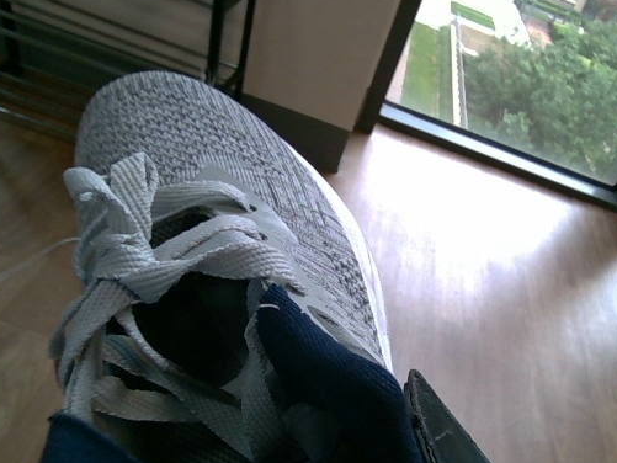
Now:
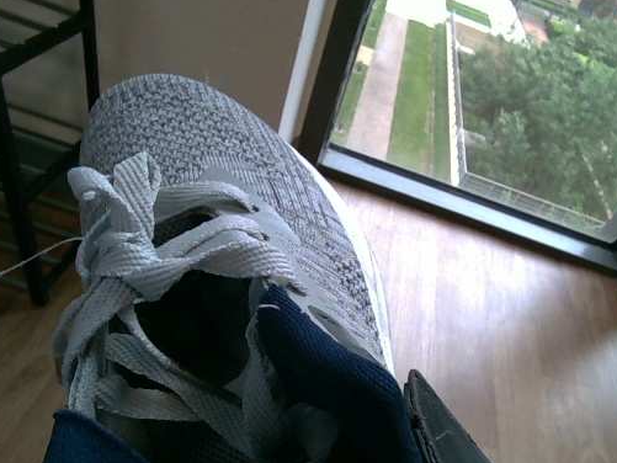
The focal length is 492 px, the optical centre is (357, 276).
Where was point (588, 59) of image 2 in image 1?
[591, 62]
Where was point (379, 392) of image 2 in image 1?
on the gripper
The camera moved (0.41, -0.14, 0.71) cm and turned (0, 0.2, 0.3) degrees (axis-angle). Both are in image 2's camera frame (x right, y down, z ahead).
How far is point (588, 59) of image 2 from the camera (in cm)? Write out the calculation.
Match in image 1: (591, 62)
Lens distortion: small
Corrected for the turn = (591, 62) rotated by (0, -0.2, -0.3) degrees = (588, 61)
Shift in y = 61 - 59 = 2 px, too small to triangulate
Depth by eye ≈ 88.9 cm
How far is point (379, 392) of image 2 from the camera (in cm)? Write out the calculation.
Match in image 1: it moves with the camera, so can't triangulate
Depth by eye ≈ 7.0 cm
